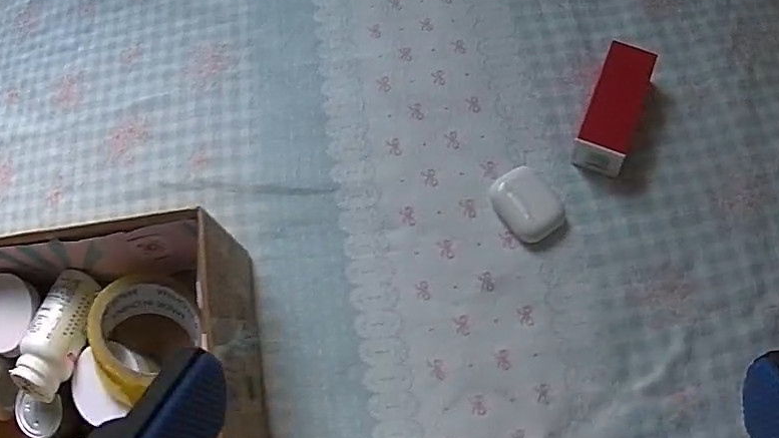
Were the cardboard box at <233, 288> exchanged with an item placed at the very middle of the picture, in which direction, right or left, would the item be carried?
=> Left.
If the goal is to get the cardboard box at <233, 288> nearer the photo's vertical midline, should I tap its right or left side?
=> Left.
